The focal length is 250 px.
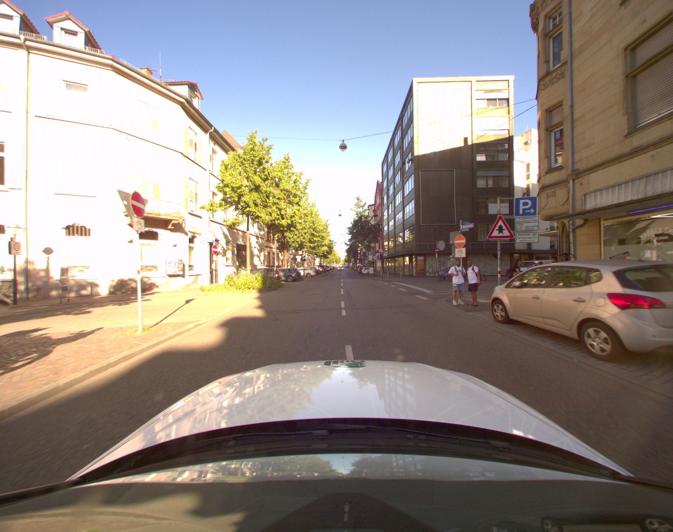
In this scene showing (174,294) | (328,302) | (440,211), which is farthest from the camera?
(440,211)

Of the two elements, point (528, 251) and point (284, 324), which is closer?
point (284, 324)

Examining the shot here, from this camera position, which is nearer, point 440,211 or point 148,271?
point 148,271

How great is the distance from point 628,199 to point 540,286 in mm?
4063

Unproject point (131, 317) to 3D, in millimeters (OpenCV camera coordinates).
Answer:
(-6575, 1642, 7898)

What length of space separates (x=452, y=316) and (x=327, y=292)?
807 cm

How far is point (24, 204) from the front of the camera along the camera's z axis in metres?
13.0

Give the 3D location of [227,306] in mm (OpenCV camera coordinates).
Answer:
(-4443, 1615, 9847)

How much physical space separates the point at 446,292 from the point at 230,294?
1223 centimetres

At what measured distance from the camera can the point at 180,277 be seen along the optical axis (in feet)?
57.5

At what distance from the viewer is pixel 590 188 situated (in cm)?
855

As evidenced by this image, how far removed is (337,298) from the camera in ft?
38.4

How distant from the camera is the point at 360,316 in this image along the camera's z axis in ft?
25.1

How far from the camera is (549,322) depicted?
5135mm

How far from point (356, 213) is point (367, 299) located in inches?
1246

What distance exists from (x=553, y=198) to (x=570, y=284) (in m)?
7.11

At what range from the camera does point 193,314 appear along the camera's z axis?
8259mm

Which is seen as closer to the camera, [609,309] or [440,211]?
[609,309]

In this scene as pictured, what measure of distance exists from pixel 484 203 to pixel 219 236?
3165cm

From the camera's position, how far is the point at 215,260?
2296cm

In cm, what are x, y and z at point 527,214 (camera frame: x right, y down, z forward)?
(577, -152, 780)

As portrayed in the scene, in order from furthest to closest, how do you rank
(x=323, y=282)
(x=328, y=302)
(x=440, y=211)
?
(x=440, y=211)
(x=323, y=282)
(x=328, y=302)

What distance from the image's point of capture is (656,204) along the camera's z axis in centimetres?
663
